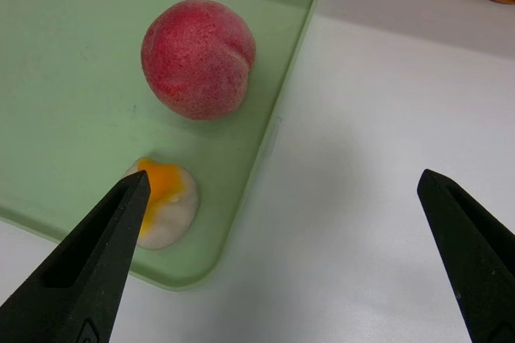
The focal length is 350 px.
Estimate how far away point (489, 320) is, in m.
0.07
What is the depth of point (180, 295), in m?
0.25
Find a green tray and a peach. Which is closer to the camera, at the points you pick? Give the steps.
Green tray: pixel (37, 115), depth ~ 28.1 cm
Peach: pixel (198, 43), depth ~ 19.1 cm
Depths: 19.1 < 28.1
Closer to the camera: peach
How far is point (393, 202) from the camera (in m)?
0.24
